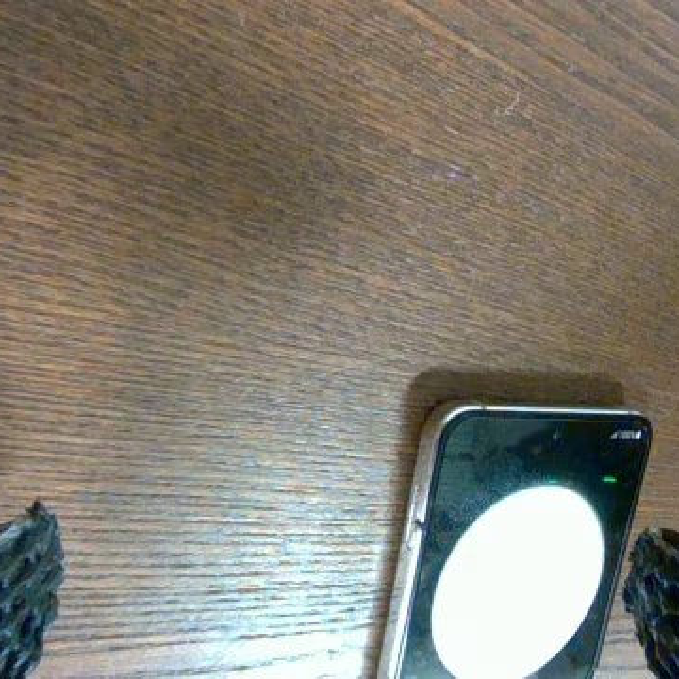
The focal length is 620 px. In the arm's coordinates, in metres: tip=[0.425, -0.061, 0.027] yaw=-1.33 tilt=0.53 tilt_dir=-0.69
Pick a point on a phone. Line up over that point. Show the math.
Phone: at (530, 470)
Spot straight below the gripper: (271, 470)
Gap right in the picture ≈ 0.065 m
Gap up in the picture ≈ -0.007 m
Picture right, in the arm's axes = (cos(yaw), sin(yaw)) = (cos(-1.33), sin(-1.33)) = (0.238, -0.971)
Picture up, in the arm's axes = (-sin(yaw), cos(yaw)) = (0.971, 0.238)
Move = gap right · picture right + gap up · picture up = 0.065 · (0.238, -0.971) + (-0.007) · (0.971, 0.238) = (0.009, -0.065) m
Target = tip + move = (0.425, -0.061) + (0.009, -0.065) = (0.434, -0.126) m
Distance to move = √(0.009² + (-0.065)²) = 0.066 m
Lined up before the move (within 0.02 m)? 0.066 ≥ 0.02, so no
